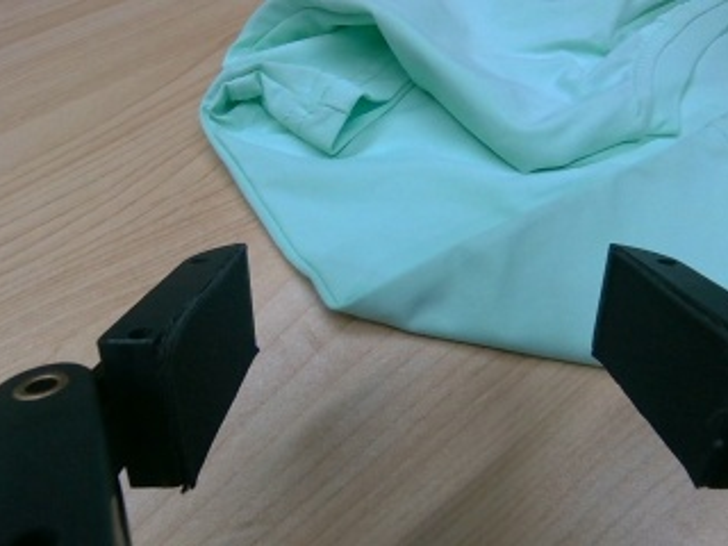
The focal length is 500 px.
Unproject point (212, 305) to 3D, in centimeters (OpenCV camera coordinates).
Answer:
(-2.5, 0.5, 8.2)

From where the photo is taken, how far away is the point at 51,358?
0.449ft

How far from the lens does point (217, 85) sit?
172 millimetres

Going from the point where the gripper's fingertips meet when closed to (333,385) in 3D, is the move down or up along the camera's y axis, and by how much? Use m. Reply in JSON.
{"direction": "down", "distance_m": 0.021}

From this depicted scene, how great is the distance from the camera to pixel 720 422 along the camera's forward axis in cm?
6.8

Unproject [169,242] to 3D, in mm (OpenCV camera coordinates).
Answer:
(-60, -9, 155)

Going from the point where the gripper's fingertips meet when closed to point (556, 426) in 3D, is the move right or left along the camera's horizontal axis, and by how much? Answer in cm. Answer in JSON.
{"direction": "right", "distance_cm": 3.2}

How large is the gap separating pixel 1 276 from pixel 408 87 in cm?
14.7

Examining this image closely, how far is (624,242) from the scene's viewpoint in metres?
0.143

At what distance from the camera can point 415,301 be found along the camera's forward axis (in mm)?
137

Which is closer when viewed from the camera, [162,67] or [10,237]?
[10,237]

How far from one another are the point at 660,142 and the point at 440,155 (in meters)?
0.075

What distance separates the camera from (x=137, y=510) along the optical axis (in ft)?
0.378

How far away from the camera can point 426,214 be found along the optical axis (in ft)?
0.502

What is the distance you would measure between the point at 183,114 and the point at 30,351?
0.096m

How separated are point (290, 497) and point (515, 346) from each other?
0.067 m

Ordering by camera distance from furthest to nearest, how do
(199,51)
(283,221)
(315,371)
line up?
(199,51) > (283,221) > (315,371)

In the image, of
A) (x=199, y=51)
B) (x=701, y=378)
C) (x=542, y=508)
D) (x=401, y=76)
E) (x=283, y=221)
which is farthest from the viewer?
(x=199, y=51)

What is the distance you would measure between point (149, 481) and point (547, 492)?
0.084 meters

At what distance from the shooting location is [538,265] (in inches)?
5.54

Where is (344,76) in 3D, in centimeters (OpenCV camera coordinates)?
(-0.7, -7.4, 18.7)

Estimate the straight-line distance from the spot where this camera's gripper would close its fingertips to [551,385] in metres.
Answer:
0.040

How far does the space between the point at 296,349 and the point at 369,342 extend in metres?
0.020

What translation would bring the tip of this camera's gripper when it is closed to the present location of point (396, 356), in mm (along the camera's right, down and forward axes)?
(-6, 14, 17)

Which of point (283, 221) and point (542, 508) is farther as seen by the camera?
point (283, 221)

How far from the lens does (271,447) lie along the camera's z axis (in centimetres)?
12.0

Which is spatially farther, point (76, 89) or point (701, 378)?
point (76, 89)
